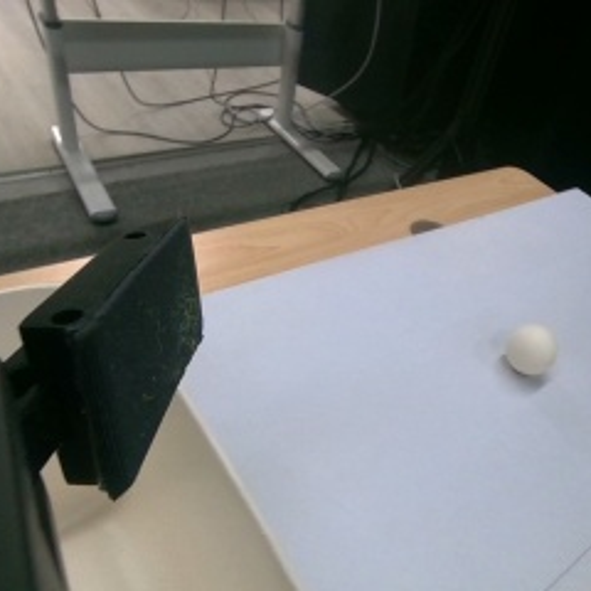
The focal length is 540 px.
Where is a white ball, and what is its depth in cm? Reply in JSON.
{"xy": [530, 353], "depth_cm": 40.7}
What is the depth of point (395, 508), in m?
0.320
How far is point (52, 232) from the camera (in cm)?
143.3
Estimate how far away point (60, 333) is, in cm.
6.7
